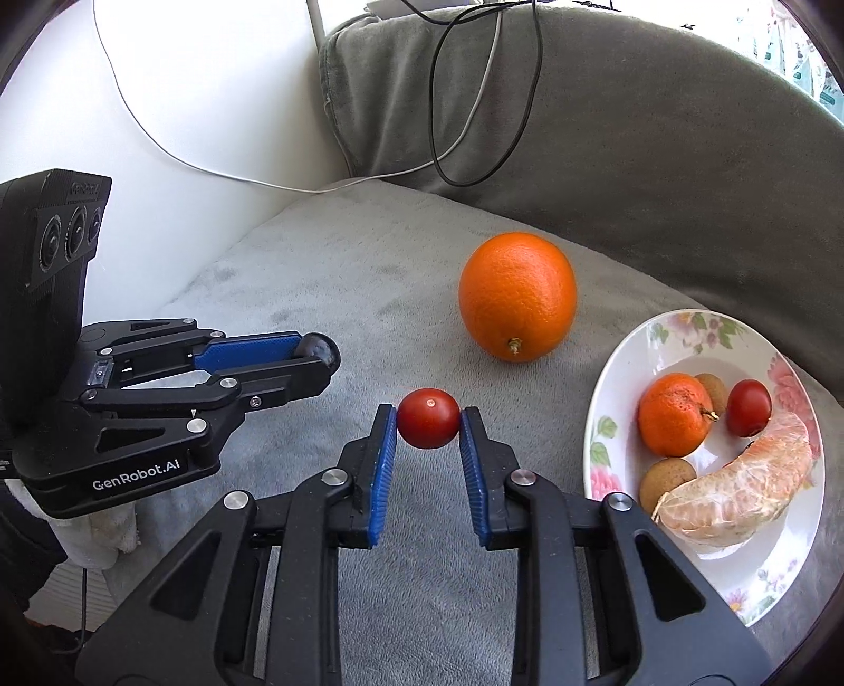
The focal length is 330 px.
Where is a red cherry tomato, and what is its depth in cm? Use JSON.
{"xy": [429, 413], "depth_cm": 11.5}
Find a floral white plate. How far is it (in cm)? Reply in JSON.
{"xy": [669, 346], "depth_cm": 13.9}
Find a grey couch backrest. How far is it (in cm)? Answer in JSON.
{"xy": [663, 153], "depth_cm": 15.2}
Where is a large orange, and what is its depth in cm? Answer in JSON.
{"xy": [517, 282], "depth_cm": 14.1}
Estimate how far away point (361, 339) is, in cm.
20.3
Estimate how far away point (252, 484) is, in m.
0.145
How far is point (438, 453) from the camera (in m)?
0.149
